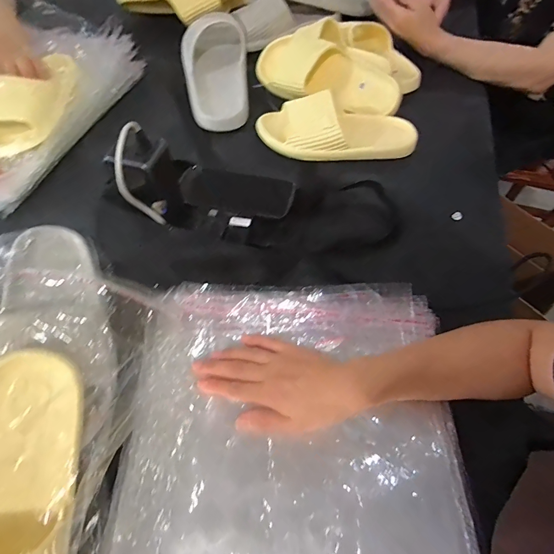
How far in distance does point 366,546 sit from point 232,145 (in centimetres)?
54.1

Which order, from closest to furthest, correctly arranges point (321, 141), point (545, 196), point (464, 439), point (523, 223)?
point (464, 439) < point (321, 141) < point (523, 223) < point (545, 196)

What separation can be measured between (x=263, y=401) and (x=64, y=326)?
7.82 inches

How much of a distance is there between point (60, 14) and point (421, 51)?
2.200 feet

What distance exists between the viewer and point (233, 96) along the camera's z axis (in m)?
0.599

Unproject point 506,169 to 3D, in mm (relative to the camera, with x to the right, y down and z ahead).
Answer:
(729, -341, 1126)

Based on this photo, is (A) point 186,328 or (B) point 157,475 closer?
(B) point 157,475

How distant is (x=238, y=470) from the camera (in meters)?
0.327

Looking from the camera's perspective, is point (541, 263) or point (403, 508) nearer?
point (403, 508)

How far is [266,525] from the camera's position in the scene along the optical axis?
0.302 m

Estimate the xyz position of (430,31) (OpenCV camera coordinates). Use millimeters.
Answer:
(297, -472, 684)

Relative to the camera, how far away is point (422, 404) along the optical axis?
14.22 inches

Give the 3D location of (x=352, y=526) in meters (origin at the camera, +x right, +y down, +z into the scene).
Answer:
(0.065, 0.214, 0.305)

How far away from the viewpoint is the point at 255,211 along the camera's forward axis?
477 millimetres

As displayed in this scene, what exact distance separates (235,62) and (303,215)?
357 millimetres

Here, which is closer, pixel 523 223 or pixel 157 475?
pixel 157 475

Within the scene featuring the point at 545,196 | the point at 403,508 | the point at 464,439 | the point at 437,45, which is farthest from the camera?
the point at 545,196

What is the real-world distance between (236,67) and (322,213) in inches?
13.49

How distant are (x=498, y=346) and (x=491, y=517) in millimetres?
191

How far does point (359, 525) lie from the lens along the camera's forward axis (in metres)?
0.305

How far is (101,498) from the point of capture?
0.302 metres

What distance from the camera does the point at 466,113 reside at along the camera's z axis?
0.680m

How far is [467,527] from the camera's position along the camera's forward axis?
30.0 centimetres
